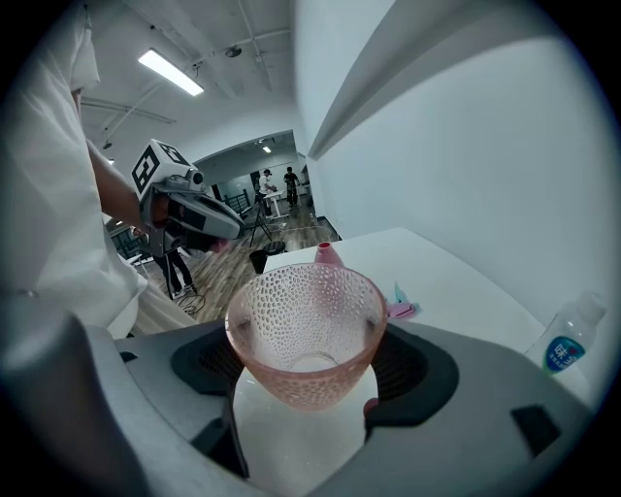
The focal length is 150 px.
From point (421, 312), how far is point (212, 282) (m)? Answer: Approximately 2.534 m.
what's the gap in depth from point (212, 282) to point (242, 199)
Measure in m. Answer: Approximately 2.813 m.
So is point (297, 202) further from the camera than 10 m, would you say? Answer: No.
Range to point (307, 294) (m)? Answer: Approximately 0.098 m.
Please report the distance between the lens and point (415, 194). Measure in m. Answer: Approximately 0.532 m.
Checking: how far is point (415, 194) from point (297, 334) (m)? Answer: Approximately 0.701 m.
